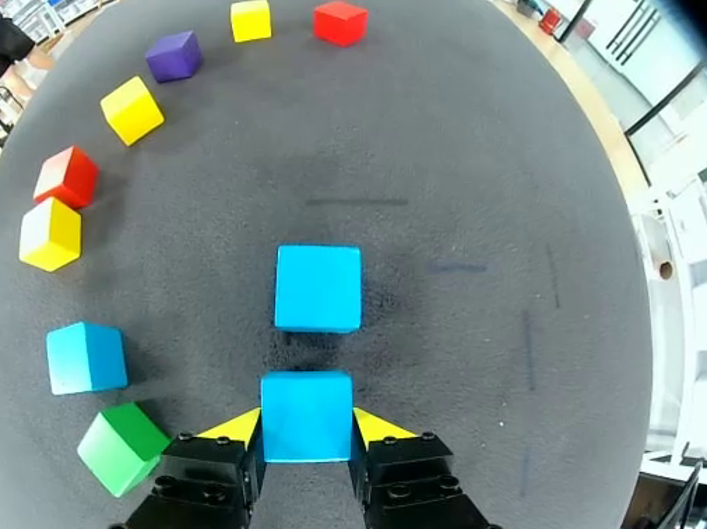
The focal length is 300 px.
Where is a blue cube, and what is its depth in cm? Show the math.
Pixel: (306, 416)
Endpoints: (261, 417), (354, 417)
Span in the image = 354 - 261 = 93 px
True span ≈ 3.0 cm
Depth = focal length * true span / span in the image = 300 * 3.0 / 93 = 9.7 cm
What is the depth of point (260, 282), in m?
0.133
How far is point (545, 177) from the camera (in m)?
0.152
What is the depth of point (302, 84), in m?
0.154
